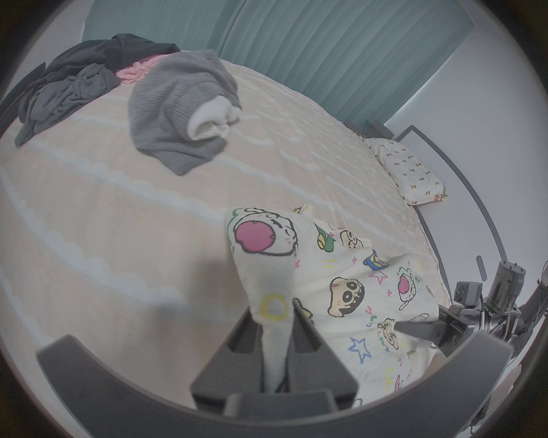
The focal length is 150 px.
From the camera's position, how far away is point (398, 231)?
35.0 centimetres

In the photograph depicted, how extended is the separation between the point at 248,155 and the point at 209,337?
20.2 centimetres

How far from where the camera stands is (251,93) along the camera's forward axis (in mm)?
358

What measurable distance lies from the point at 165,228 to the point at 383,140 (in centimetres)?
142.0

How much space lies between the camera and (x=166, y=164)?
125 mm

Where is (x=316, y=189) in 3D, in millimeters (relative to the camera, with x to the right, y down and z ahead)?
(68, -46, 223)

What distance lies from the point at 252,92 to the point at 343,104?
1.273m

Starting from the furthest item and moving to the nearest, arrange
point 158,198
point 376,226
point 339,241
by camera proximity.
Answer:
point 376,226, point 339,241, point 158,198

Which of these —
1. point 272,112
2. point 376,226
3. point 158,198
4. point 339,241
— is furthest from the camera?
point 272,112

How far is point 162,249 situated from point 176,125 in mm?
112

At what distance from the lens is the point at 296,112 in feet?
1.491

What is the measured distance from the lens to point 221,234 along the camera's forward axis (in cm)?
12.1

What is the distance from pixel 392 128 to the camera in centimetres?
109.1

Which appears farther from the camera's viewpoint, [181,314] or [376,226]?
[376,226]

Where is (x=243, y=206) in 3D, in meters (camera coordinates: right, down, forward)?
(-0.030, -0.013, 0.146)

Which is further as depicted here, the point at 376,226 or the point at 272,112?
the point at 272,112

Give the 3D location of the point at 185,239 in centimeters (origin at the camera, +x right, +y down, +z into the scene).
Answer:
(-6.8, 1.6, 10.4)

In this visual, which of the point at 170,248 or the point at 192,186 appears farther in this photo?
the point at 192,186

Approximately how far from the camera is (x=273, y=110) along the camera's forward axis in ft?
1.122

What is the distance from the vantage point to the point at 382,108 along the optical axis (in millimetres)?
1085

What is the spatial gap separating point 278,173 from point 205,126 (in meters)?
0.109

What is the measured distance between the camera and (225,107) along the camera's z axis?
0.141 meters

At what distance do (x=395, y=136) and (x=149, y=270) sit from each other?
181.0 cm
